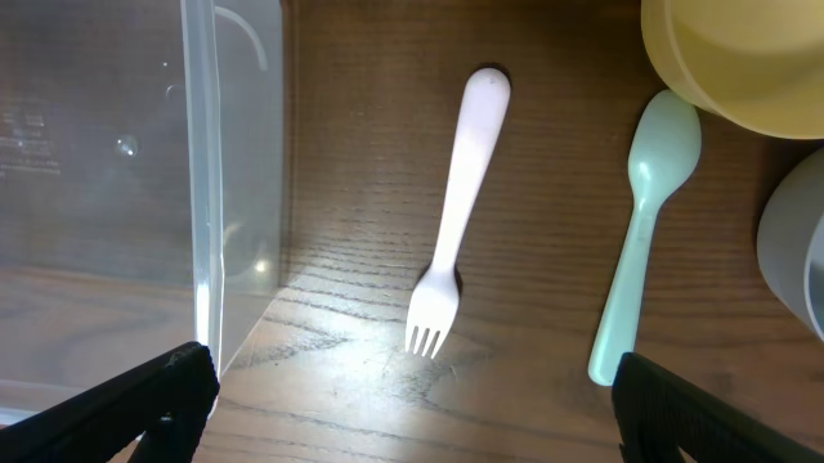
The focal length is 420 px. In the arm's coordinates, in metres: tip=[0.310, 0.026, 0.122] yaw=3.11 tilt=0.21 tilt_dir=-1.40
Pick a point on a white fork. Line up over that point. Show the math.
White fork: pixel (433, 304)
Going straight down, the gripper lands at: (420, 241)
Error right in the image: about 0.007 m
Error up in the image: about -0.033 m
Image right, in the arm's axes = (cos(yaw), sin(yaw)) = (cos(3.11), sin(3.11)) = (-1.000, 0.032)
Image up, in the arm's axes = (-sin(yaw), cos(yaw)) = (-0.032, -1.000)
Move = error right * image right + error up * image up = 0.007 * (-1.000, 0.032) + (-0.033) * (-0.032, -1.000) = (-0.006, 0.033) m
New position = tip + move = (0.310, 0.026) + (-0.006, 0.033) = (0.304, 0.059) m
Distance to move = sqrt((-0.006)^2 + 0.033^2) = 0.034 m
Lined up before the move (within 0.02 m)? 0.034 >= 0.02, so no
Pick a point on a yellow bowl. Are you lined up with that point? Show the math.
Yellow bowl: pixel (734, 49)
Going straight down, the gripper lands at: (420, 241)
Error right in the image: about 0.145 m
Error up in the image: about 0.095 m
Image right, in the arm's axes = (cos(yaw), sin(yaw)) = (cos(3.11), sin(3.11)) = (-1.000, 0.032)
Image up, in the arm's axes = (-sin(yaw), cos(yaw)) = (-0.032, -1.000)
Move = error right * image right + error up * image up = 0.145 * (-1.000, 0.032) + 0.095 * (-0.032, -1.000) = (-0.148, -0.090) m
New position = tip + move = (0.310, 0.026) + (-0.148, -0.090) = (0.162, -0.064) m
Distance to move = sqrt((-0.148)^2 + (-0.090)^2) = 0.173 m
Lined up (within 0.02 m)? 0.173 >= 0.02, so no
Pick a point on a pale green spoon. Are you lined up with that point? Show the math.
Pale green spoon: pixel (664, 149)
Going straight down, the gripper lands at: (420, 241)
Error right in the image: about 0.117 m
Error up in the image: about 0.049 m
Image right, in the arm's axes = (cos(yaw), sin(yaw)) = (cos(3.11), sin(3.11)) = (-1.000, 0.032)
Image up, in the arm's axes = (-sin(yaw), cos(yaw)) = (-0.032, -1.000)
Move = error right * image right + error up * image up = 0.117 * (-1.000, 0.032) + 0.049 * (-0.032, -1.000) = (-0.119, -0.045) m
New position = tip + move = (0.310, 0.026) + (-0.119, -0.045) = (0.191, -0.019) m
Distance to move = sqrt((-0.119)^2 + (-0.045)^2) = 0.127 m
Lined up (within 0.02 m)? 0.127 >= 0.02, so no
